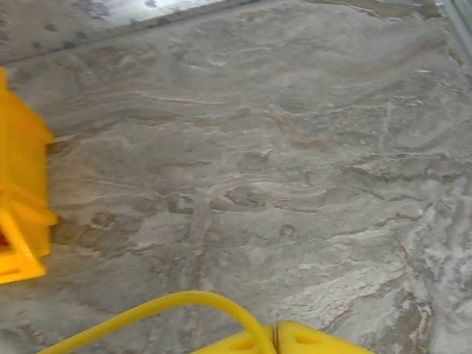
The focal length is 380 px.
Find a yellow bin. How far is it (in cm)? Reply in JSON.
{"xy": [8, 218], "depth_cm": 28.6}
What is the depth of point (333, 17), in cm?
42.4
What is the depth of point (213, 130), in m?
0.384
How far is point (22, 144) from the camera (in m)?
0.335
